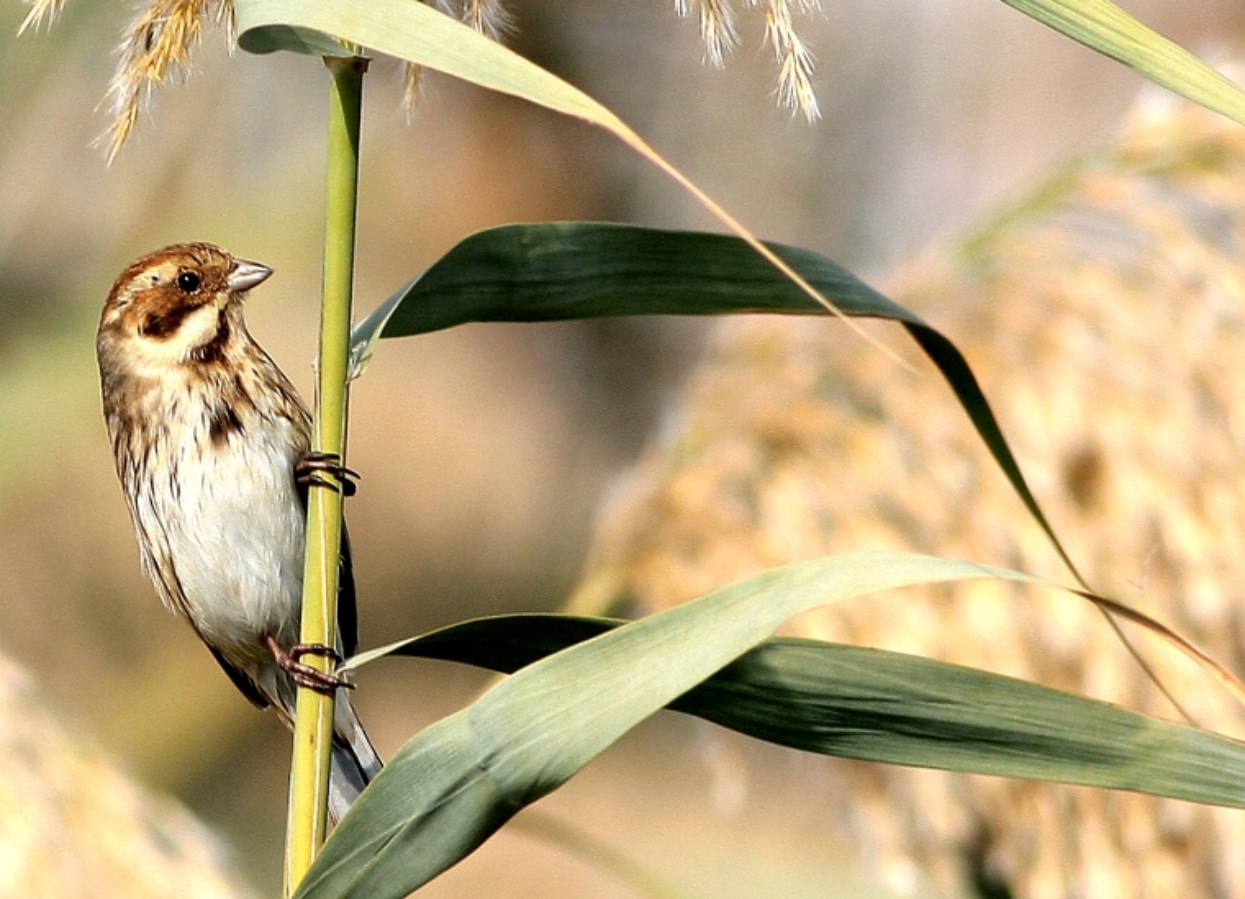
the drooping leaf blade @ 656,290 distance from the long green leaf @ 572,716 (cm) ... 10.8
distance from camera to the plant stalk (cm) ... 48.2
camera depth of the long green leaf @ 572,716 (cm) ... 42.1
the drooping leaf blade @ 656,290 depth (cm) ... 48.3
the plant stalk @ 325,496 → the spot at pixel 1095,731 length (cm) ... 17.2
